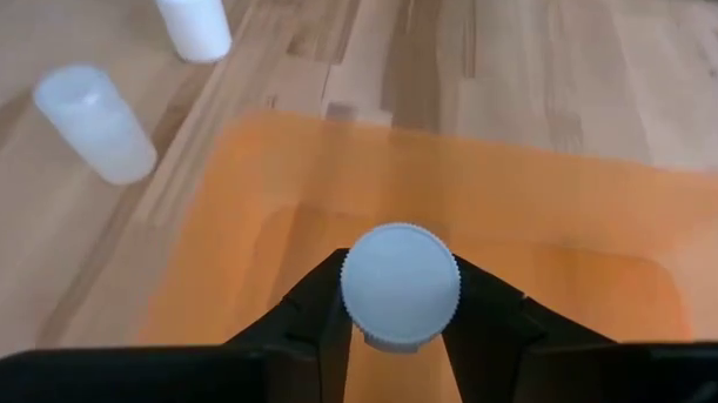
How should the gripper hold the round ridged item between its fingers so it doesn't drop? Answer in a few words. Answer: Grip its sides firmly but gently.
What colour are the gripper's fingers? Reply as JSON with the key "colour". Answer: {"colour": "black"}
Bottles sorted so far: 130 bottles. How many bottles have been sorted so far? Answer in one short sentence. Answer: So far, 130 bottles have been sorted.
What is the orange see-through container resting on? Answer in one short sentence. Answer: The orange container is on a wooden surface.
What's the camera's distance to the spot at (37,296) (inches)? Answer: 7.3 in
